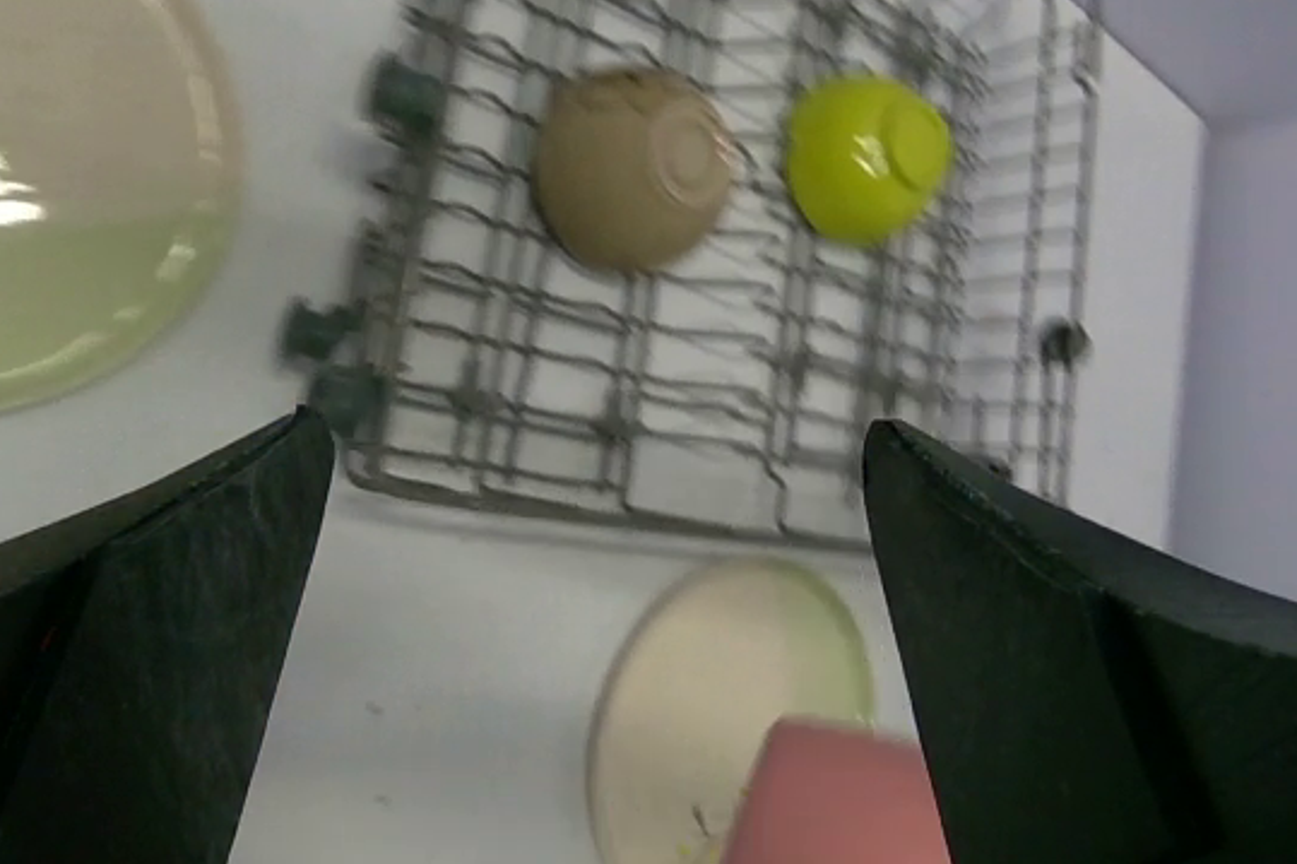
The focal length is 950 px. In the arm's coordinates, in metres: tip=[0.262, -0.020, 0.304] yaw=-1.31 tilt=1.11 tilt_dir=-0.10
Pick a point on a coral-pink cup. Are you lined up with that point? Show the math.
Coral-pink cup: pixel (838, 814)
Spot straight below the gripper: (213, 423)
Gap right in the image: about 0.079 m
Gap up in the image: about -0.082 m
Image right, in the arm's axes = (cos(yaw), sin(yaw)) = (cos(-1.31), sin(-1.31)) = (0.258, -0.966)
Image up, in the arm's axes = (-sin(yaw), cos(yaw)) = (0.966, 0.258)
Move = gap right * image right + gap up * image up = 0.079 * (0.258, -0.966) + (-0.082) * (0.966, 0.258) = (-0.059, -0.097) m
Target = tip + move = (0.262, -0.020) + (-0.059, -0.097) = (0.203, -0.117) m
Distance to move = sqrt((-0.059)^2 + (-0.097)^2) = 0.114 m
Lined up (within 0.02 m)? 0.114 >= 0.02, so no
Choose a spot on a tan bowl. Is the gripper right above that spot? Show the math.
Tan bowl: pixel (636, 152)
Spot straight below the gripper: (213, 423)
Gap right in the image: about 0.166 m
Gap up in the image: about 0.129 m
Image right, in the arm's axes = (cos(yaw), sin(yaw)) = (cos(-1.31), sin(-1.31)) = (0.258, -0.966)
Image up, in the arm's axes = (-sin(yaw), cos(yaw)) = (0.966, 0.258)
Move = gap right * image right + gap up * image up = 0.166 * (0.258, -0.966) + 0.129 * (0.966, 0.258) = (0.167, -0.127) m
Target = tip + move = (0.262, -0.020) + (0.167, -0.127) = (0.429, -0.147) m
Distance to move = sqrt(0.167^2 + (-0.127)^2) = 0.210 m
Lined up (within 0.02 m)? 0.210 >= 0.02, so no
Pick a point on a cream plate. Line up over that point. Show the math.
Cream plate: pixel (51, 157)
Spot straight below the gripper: (213, 423)
Gap right in the image: about -0.065 m
Gap up in the image: about 0.098 m
Image right, in the arm's axes = (cos(yaw), sin(yaw)) = (cos(-1.31), sin(-1.31)) = (0.258, -0.966)
Image up, in the arm's axes = (-sin(yaw), cos(yaw)) = (0.966, 0.258)
Move = gap right * image right + gap up * image up = -0.065 * (0.258, -0.966) + 0.098 * (0.966, 0.258) = (0.078, 0.088) m
Target = tip + move = (0.262, -0.020) + (0.078, 0.088) = (0.340, 0.068) m
Distance to move = sqrt(0.078^2 + 0.088^2) = 0.118 m
Lined up already (within 0.02 m)? 0.118 >= 0.02, so no
